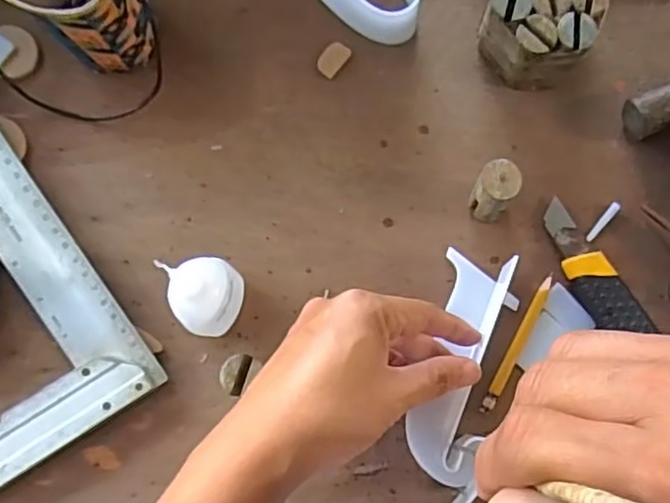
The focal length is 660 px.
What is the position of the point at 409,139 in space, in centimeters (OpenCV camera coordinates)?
(5.0, -7.3, 44.8)

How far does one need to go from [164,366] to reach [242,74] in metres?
0.193

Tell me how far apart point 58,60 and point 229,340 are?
0.678ft

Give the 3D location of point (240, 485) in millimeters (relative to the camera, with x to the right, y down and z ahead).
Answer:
(-39, 99, 281)

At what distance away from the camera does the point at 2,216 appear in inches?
17.02

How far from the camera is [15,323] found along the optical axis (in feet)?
1.394

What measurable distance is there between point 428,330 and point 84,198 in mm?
228

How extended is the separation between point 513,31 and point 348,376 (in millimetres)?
240

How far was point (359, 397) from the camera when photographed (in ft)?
1.047

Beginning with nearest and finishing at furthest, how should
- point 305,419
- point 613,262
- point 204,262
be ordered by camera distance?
point 305,419 → point 204,262 → point 613,262

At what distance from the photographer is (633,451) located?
0.146 m

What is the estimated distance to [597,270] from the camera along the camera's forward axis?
41.1cm

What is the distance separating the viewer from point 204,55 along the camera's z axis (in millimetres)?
461

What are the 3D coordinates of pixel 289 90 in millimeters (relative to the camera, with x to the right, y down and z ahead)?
(-27, -103, 458)

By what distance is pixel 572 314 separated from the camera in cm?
41.3

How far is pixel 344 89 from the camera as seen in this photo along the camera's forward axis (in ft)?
1.503

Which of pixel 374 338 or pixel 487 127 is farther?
pixel 487 127

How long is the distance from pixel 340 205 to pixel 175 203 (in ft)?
0.337

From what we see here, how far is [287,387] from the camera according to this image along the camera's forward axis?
314 millimetres

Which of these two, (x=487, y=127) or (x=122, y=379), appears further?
(x=487, y=127)

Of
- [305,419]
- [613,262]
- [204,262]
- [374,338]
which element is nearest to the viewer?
[305,419]

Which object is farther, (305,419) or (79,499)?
(79,499)

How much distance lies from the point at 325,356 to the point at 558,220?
0.198 meters
